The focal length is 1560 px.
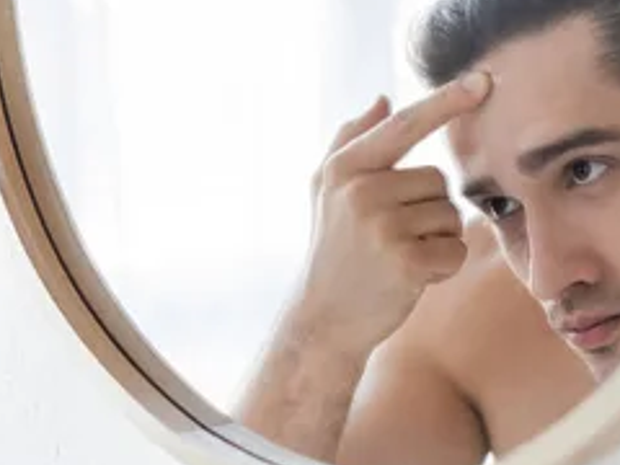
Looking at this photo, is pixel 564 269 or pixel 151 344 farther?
pixel 151 344

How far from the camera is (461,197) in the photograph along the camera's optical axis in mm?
634

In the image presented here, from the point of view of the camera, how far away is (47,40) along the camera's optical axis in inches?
31.8

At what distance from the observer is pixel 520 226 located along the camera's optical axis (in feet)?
2.02

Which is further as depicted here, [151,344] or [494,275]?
[151,344]

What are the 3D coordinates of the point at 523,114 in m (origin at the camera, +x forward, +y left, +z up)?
(0.61, -0.08, 0.04)

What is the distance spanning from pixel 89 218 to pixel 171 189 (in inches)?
2.2

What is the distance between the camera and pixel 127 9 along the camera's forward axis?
2.56ft

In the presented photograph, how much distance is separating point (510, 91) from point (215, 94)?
0.56 feet

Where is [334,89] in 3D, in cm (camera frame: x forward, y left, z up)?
(67, -1, 6)

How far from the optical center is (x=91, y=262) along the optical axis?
2.56ft

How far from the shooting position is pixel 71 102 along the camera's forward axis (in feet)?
2.62

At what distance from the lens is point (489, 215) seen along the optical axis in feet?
2.05

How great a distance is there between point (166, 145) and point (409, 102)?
160mm

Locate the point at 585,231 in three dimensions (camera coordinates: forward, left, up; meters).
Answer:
(0.60, -0.10, 0.00)

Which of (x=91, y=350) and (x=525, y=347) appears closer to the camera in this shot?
(x=525, y=347)

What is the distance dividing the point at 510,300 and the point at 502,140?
0.06 meters

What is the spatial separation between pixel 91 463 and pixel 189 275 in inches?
6.2

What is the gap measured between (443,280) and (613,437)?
0.32ft

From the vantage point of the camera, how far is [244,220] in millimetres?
717

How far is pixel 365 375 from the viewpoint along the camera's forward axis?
673 mm
